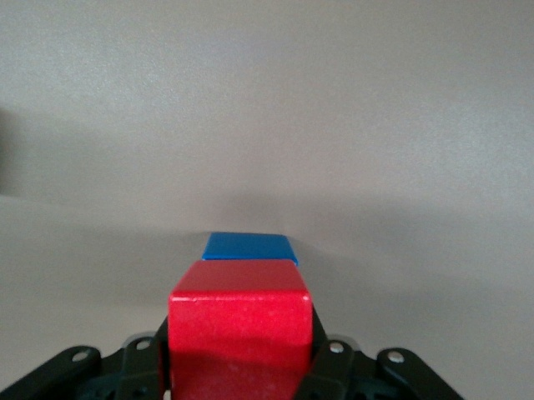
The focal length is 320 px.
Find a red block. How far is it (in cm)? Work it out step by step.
Pixel: (239, 312)
Endpoints: (168, 329), (311, 329)
Size in the image = 311 - 168 = 143 px
True size ≈ 5.2 cm
Distance = focal length · true size / size in the image = 320 · 5.2 / 143 = 11.6 cm
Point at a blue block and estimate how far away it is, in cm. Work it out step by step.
Pixel: (225, 245)
Endpoints: (206, 245), (292, 249)
Size in the image = √((292 - 206)² + (249 - 245)²) = 86 px
True size ≈ 4.9 cm
Distance = focal length · true size / size in the image = 320 · 4.9 / 86 = 18.2 cm
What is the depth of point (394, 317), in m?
0.23
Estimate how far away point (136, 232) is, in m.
0.21
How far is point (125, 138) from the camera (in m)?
0.20
